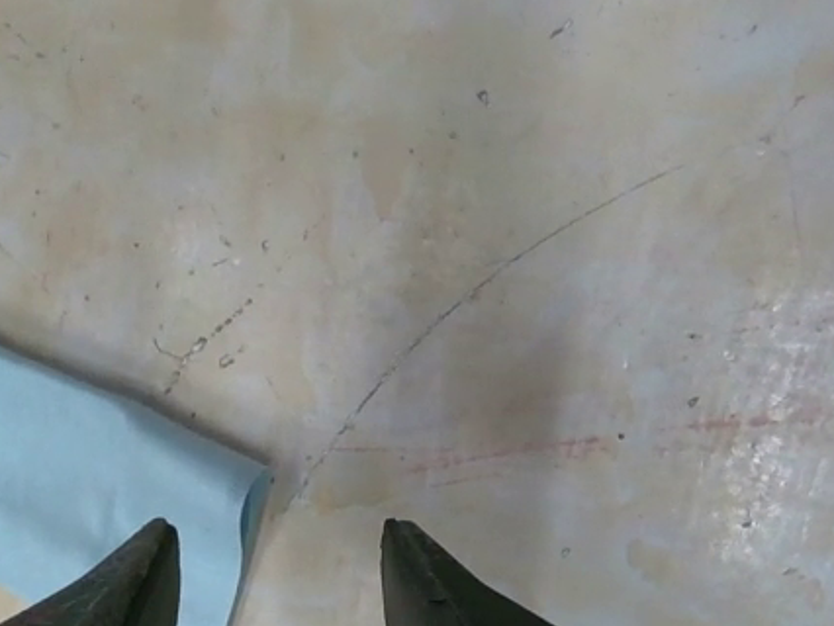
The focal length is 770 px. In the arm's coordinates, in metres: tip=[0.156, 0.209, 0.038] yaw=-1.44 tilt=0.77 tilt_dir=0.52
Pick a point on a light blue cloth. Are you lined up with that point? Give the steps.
Light blue cloth: at (18, 470)
Going straight down, the gripper lands at: (330, 496)
Error right in the picture ~ -0.087 m
Error up in the picture ~ -0.002 m
Picture right, in the arm's axes = (cos(yaw), sin(yaw)) = (cos(-1.44), sin(-1.44)) = (0.130, -0.991)
Picture up, in the arm's axes = (-sin(yaw), cos(yaw)) = (0.991, 0.130)
Move = error right * picture right + error up * picture up = -0.087 * (0.130, -0.991) + (-0.002) * (0.991, 0.130) = (-0.013, 0.086) m
Target = tip + move = (0.156, 0.209) + (-0.013, 0.086) = (0.143, 0.295) m
Length of the move = sqrt((-0.013)**2 + 0.086**2) = 0.087 m
Lined up (within 0.02 m)? 0.087 >= 0.02, so no
